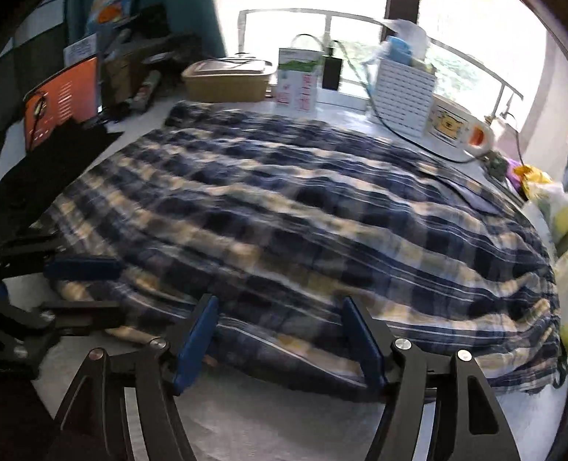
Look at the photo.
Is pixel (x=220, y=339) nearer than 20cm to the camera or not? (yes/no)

yes

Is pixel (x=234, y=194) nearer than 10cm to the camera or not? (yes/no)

no

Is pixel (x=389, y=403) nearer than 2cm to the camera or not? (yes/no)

no

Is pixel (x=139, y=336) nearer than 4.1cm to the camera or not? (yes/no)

no

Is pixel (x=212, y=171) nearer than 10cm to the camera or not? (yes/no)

no

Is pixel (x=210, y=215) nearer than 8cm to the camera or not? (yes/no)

no

